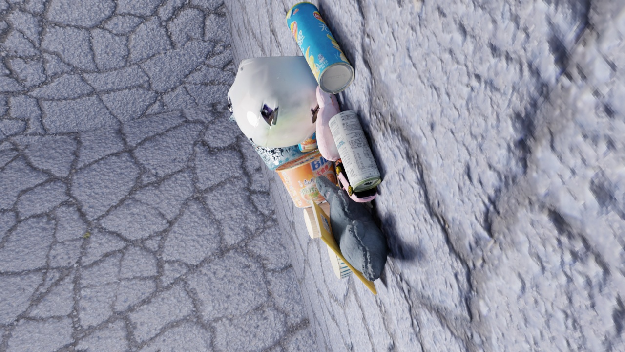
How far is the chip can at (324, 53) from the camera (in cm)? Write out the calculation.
Opposite edges: (293, 5), (343, 90)
Actual size across the line of sight ≈ 19.2 cm
Size in pixels = sqrt((343 - 293)^2 + (90 - 5)^2) = 99 px
Focal length ≈ 450 px
Depth = focal length * actual size / size in pixels = 450 * 19.2 / 99 = 87.3 cm
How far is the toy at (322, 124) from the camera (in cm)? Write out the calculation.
Opposite edges: (328, 93), (328, 160)
Actual size across the line of sight ≈ 14.0 cm
Size in pixels = 160 - 93 = 67 px
Depth = focal length * actual size / size in pixels = 450 * 14.0 / 67 = 94.0 cm
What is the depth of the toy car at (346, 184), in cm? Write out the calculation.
Opposite edges: (335, 166), (375, 197)
Actual size across the line of sight ≈ 10.2 cm
Size in pixels = sqrt((375 - 335)^2 + (197 - 166)^2) = 51 px
Depth = focal length * actual size / size in pixels = 450 * 10.2 / 51 = 90.0 cm
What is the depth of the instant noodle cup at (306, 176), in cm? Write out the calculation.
Opposite edges: (283, 185), (332, 162)
Actual size across the line of sight ≈ 13.8 cm
Size in pixels = sqrt((332 - 283)^2 + (185 - 162)^2) = 54 px
Depth = focal length * actual size / size in pixels = 450 * 13.8 / 54 = 115.0 cm
